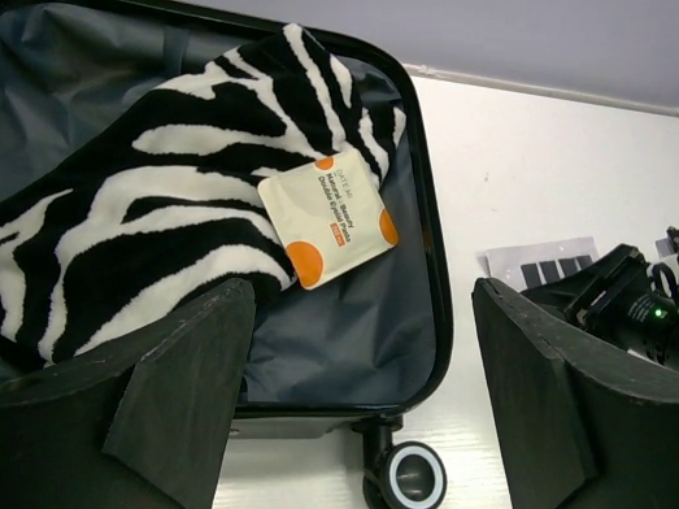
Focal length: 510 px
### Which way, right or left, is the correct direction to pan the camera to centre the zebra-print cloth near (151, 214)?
left

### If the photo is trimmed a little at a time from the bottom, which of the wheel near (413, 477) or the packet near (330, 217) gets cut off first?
the wheel

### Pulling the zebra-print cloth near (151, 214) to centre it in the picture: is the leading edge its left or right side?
right

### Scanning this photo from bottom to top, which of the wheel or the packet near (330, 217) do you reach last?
the packet

